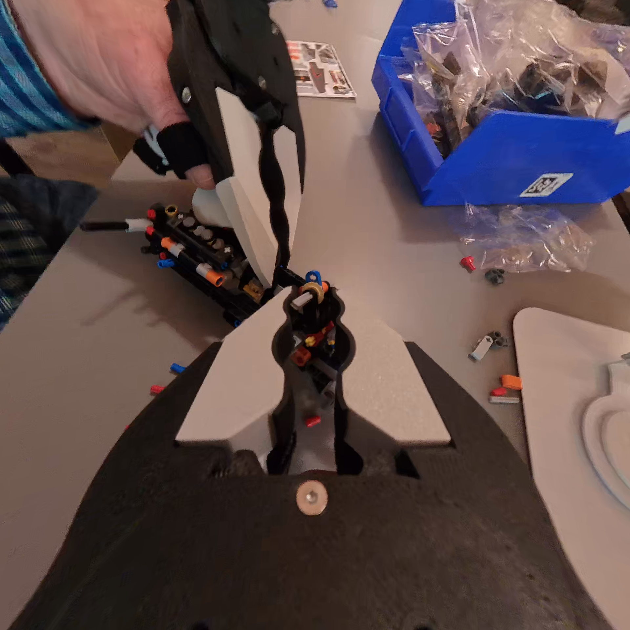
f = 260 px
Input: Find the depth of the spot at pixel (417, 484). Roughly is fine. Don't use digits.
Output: five centimetres
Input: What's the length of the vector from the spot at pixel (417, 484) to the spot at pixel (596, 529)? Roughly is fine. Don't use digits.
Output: twenty-four centimetres
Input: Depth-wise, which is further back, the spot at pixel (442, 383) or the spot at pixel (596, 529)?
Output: the spot at pixel (596, 529)
